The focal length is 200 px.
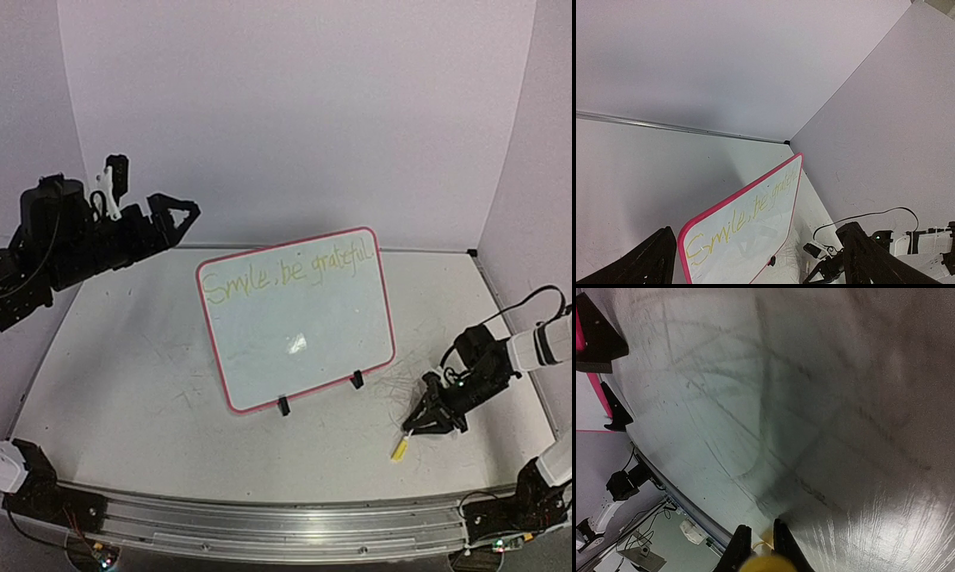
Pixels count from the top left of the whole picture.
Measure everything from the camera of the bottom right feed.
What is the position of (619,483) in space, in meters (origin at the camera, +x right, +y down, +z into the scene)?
(-0.438, 0.163, 0.516)

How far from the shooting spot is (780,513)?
9.4 centimetres

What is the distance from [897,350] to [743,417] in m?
0.049

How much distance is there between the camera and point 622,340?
10.2 centimetres

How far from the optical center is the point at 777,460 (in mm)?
67

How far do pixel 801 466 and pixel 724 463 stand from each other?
5.4 centimetres

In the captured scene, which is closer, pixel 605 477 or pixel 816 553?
pixel 816 553

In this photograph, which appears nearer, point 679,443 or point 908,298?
point 908,298

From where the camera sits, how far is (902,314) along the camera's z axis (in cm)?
2.1

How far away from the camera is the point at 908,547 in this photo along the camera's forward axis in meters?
0.048

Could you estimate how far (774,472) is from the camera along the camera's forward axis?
7.4 centimetres

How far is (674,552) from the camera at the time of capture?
912 mm

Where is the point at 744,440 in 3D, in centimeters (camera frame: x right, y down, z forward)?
(-0.6, 0.3, 7.4)

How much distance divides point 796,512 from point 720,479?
6.0cm

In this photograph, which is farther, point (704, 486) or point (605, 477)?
point (605, 477)

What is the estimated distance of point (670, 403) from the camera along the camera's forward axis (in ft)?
0.353

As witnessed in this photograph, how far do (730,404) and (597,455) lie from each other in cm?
84.7
